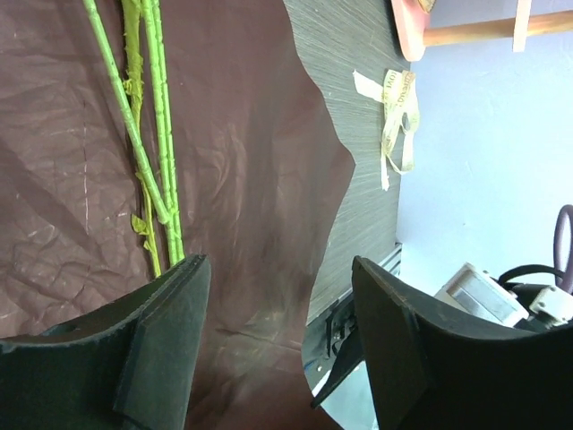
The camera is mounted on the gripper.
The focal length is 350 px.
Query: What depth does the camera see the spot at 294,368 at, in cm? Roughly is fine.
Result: Roughly 43 cm from the viewpoint.
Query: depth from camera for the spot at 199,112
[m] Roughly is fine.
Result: I'd estimate 0.25 m.
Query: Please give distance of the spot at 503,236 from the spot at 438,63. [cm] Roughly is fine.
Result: I get 38 cm.
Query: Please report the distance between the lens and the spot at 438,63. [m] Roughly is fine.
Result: It's roughly 0.72 m from the lens.
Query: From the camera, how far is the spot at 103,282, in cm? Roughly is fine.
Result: Its depth is about 20 cm.
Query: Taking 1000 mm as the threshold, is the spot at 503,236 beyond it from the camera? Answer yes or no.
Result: No.
